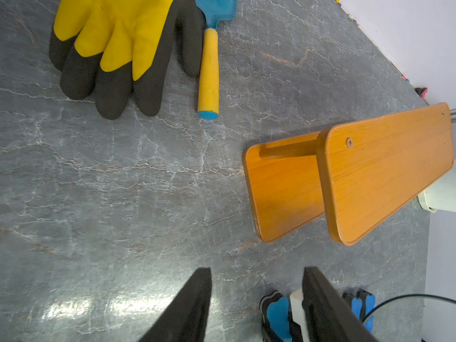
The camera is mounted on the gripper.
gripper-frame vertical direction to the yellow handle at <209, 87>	up
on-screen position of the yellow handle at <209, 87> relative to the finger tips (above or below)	above
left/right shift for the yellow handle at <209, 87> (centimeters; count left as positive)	5.2
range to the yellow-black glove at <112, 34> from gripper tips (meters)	0.229
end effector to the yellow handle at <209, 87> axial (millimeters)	180
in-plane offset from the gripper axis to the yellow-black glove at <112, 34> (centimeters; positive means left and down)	[13.2, -11.2]
